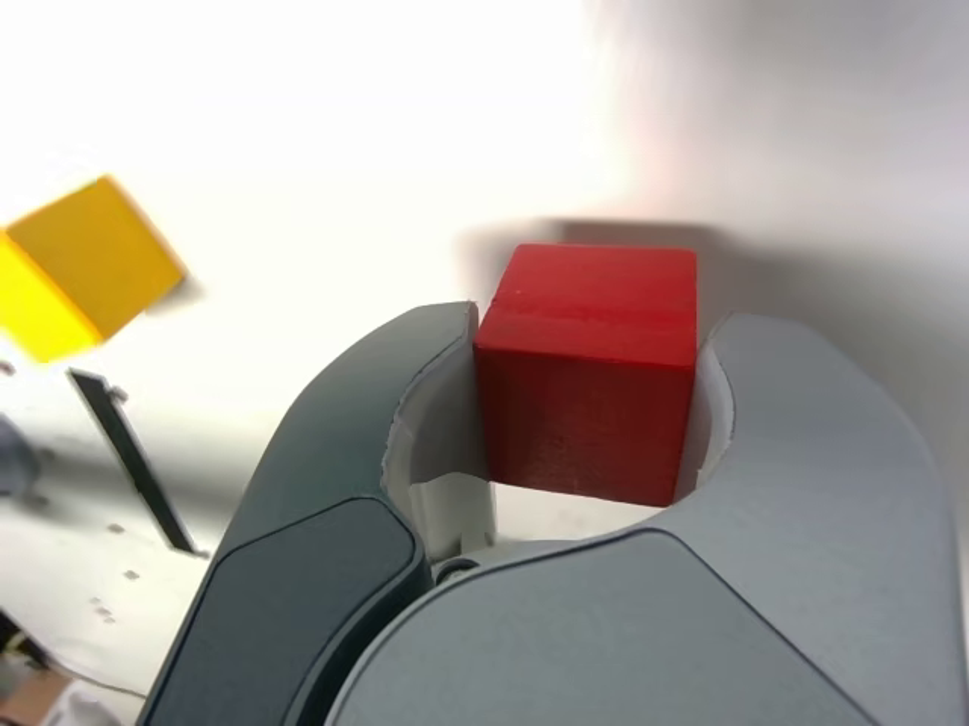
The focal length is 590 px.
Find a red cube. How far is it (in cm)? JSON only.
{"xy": [592, 369], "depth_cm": 10.5}
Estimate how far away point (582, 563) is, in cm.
6.0
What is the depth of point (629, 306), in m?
0.114
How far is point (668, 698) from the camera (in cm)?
4.9
